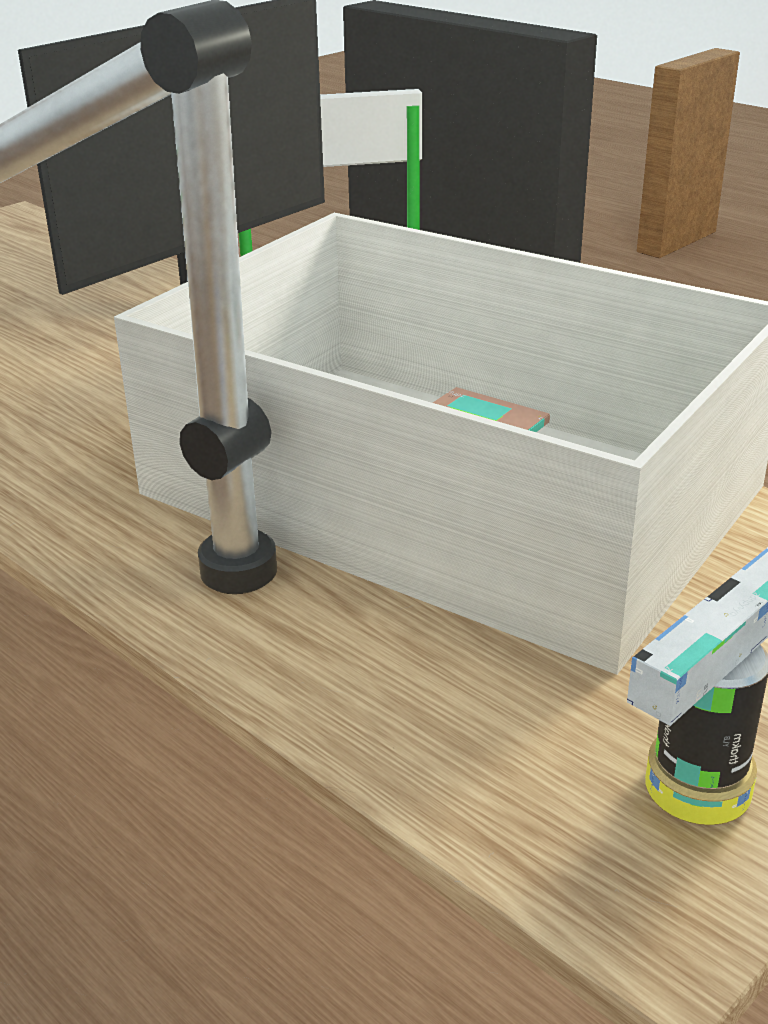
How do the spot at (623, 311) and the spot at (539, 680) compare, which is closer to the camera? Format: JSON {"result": "spot at (539, 680)"}
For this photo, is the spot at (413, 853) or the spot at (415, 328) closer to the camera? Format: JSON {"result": "spot at (413, 853)"}
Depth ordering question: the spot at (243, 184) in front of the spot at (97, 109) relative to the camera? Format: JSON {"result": false}
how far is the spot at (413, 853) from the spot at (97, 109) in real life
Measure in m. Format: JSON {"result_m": 0.7}
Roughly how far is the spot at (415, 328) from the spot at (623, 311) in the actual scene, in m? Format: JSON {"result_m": 0.3}
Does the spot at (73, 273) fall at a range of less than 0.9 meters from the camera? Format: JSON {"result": false}
